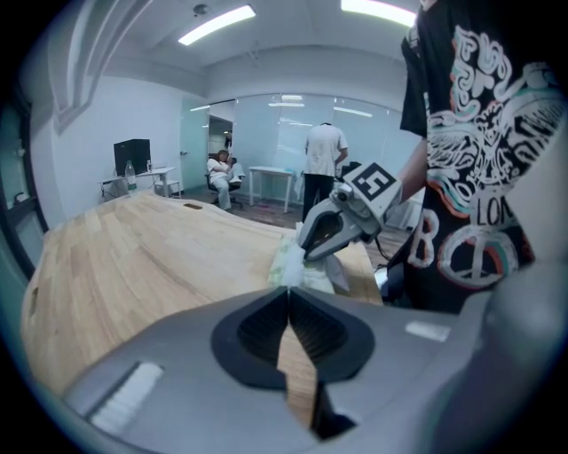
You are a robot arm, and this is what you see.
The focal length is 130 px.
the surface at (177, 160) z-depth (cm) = 249.5
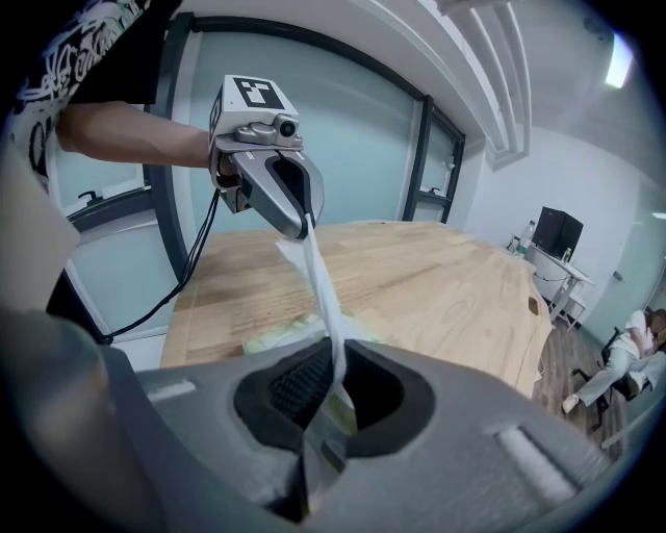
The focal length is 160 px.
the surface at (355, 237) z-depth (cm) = 52.7
